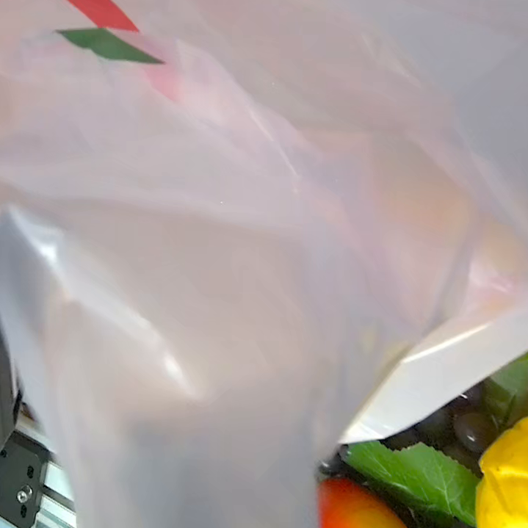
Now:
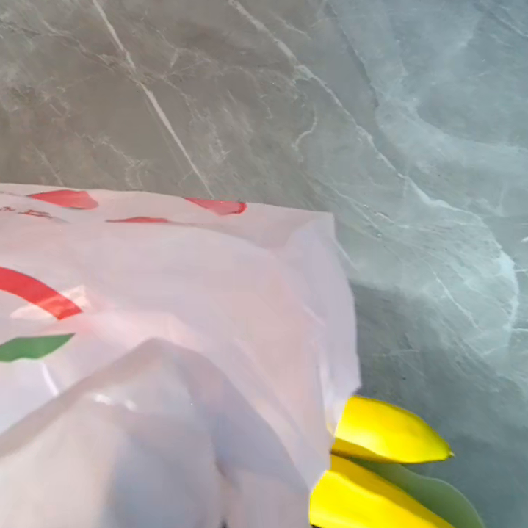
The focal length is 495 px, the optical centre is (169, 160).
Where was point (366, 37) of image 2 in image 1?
out of view
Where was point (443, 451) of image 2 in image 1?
out of view
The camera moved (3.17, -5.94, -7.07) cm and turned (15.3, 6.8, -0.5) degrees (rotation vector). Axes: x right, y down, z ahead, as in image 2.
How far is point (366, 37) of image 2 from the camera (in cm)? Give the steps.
Same point in image 1: out of view, so can't triangulate
Estimated depth ≈ 44.7 cm
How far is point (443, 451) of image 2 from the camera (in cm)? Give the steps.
Same point in image 1: out of view, so can't triangulate
Estimated depth ≈ 28.4 cm
